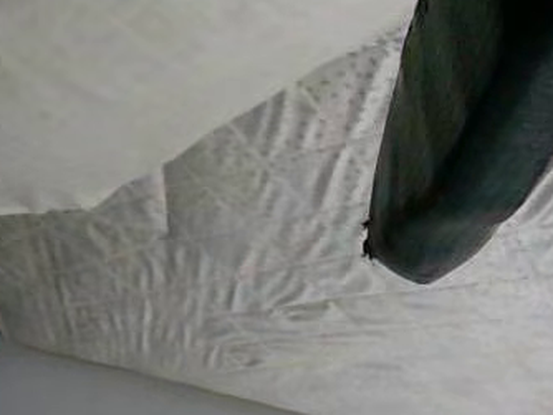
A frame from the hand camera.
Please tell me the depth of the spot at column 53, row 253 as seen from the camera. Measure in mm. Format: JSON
{"answer_mm": 997}
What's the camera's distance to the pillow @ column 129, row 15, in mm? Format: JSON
{"answer_mm": 412}
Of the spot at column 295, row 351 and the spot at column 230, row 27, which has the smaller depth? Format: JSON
{"answer": "spot at column 230, row 27"}
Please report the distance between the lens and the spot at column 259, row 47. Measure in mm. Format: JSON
{"answer_mm": 444}
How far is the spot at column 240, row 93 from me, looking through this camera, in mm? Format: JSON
{"answer_mm": 504}
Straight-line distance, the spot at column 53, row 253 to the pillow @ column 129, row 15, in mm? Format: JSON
{"answer_mm": 662}
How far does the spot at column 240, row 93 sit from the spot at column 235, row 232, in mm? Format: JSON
{"answer_mm": 389}
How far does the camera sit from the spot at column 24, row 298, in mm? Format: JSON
{"answer_mm": 1131}
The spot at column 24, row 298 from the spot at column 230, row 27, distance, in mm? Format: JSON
{"answer_mm": 860}
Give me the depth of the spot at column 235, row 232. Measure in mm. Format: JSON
{"answer_mm": 875}
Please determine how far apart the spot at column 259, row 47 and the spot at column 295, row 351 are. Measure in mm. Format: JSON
{"answer_mm": 761}
